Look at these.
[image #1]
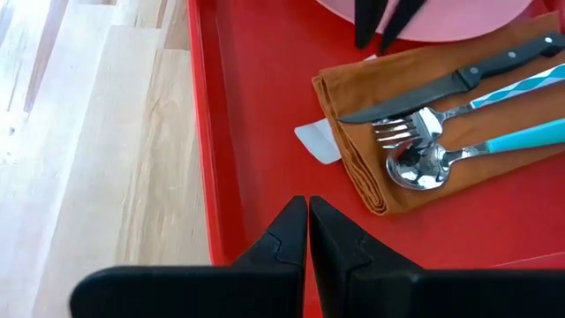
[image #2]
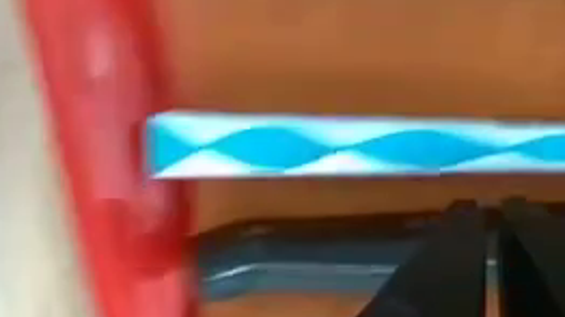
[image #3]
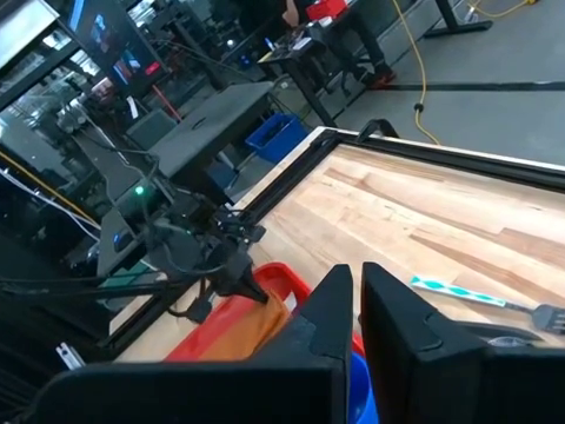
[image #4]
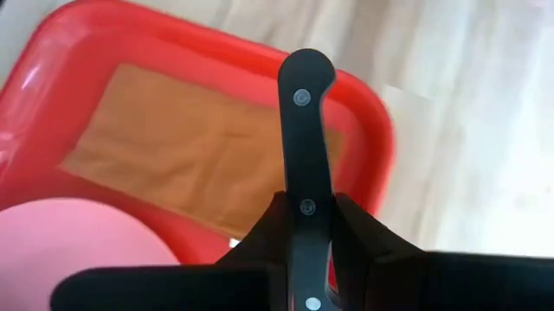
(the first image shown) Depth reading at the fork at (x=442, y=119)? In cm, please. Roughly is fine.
About 23 cm

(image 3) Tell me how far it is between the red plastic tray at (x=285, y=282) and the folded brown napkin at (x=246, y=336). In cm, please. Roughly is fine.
About 11 cm

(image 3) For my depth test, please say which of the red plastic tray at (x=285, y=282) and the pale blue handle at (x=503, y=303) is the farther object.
The red plastic tray

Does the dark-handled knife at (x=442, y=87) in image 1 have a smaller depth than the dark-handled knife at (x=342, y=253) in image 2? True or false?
False

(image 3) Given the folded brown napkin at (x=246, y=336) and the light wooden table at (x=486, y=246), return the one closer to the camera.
The light wooden table

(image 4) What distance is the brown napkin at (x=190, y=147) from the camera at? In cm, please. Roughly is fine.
About 26 cm

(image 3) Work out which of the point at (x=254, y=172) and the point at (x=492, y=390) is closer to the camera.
The point at (x=492, y=390)

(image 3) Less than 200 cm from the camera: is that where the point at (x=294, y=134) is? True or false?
False

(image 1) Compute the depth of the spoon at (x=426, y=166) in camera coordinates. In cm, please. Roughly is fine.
About 21 cm

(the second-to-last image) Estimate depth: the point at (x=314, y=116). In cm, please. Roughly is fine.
About 342 cm

